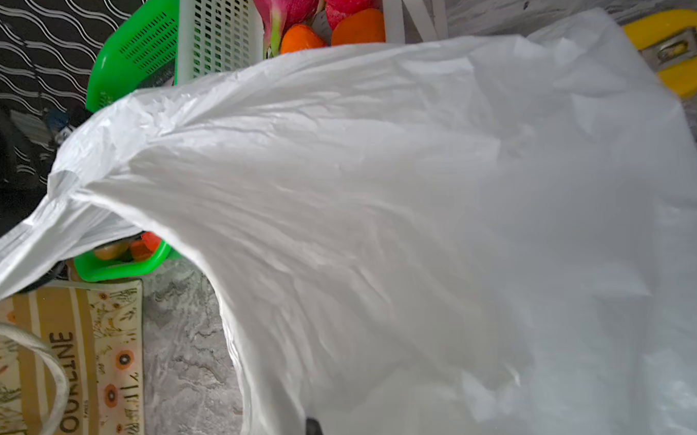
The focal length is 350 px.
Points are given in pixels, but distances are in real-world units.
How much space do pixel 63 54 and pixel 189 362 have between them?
1.842ft

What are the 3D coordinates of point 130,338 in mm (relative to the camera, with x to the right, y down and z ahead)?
(-359, 186, 509)

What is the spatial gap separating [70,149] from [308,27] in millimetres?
282

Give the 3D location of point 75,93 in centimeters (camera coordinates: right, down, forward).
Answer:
(-55.3, -23.7, 64.3)

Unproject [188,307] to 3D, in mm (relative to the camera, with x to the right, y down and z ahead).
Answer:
(-238, 124, 472)

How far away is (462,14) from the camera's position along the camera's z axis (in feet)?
1.17

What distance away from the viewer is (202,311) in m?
0.46

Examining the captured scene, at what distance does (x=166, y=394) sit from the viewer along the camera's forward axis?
459mm

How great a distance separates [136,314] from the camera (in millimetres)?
522

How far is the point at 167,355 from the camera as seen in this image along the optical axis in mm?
475

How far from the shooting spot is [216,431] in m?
0.40

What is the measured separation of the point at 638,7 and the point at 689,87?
0.254ft

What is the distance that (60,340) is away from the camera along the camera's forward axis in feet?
1.34

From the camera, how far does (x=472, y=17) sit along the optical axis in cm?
35.1

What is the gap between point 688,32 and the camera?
0.26 metres
